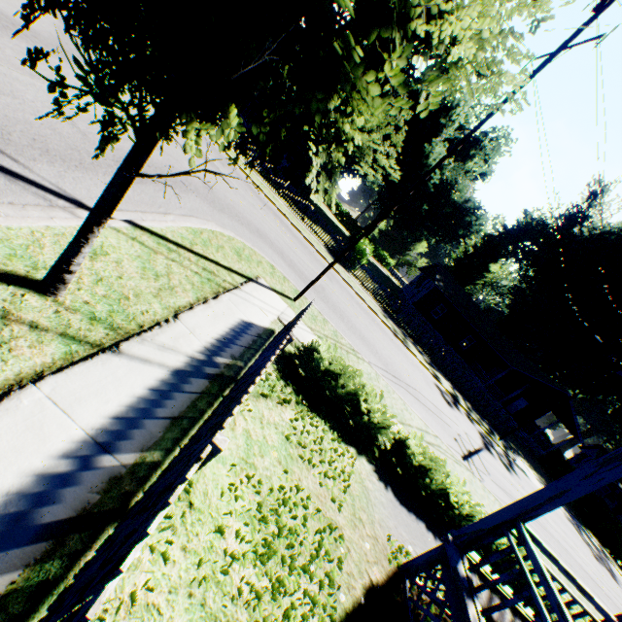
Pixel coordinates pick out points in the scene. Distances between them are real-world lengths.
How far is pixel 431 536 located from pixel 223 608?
533 cm

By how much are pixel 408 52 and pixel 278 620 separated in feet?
16.8

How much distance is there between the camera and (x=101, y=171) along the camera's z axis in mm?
6559

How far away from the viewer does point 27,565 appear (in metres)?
2.12

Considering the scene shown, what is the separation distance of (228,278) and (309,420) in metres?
3.72

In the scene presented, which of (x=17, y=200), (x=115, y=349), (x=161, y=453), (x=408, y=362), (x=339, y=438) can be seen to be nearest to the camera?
(x=161, y=453)

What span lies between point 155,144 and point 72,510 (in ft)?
10.7

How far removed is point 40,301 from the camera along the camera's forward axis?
3.46 m

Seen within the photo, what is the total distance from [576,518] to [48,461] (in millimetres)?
36703

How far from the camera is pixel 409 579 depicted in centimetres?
487

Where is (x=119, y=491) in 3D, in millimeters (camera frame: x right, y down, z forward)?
(-1729, 1624, 2801)

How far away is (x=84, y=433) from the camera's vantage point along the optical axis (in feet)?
9.55

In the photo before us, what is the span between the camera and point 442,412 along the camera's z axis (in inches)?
594

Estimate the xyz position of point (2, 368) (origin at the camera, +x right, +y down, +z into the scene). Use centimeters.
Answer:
(-275, 52, 277)

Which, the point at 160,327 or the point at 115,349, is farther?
the point at 160,327

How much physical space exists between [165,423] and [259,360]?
1.73 meters

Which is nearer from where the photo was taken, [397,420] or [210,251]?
[210,251]

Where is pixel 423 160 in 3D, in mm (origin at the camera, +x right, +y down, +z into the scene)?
(12001, -16054, 33250)

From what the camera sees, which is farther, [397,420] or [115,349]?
[397,420]

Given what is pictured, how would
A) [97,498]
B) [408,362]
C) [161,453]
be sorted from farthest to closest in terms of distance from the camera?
1. [408,362]
2. [161,453]
3. [97,498]

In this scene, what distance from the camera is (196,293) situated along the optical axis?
19.4 feet

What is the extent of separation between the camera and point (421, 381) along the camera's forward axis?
53.4ft

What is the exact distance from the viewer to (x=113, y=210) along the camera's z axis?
10.7 feet
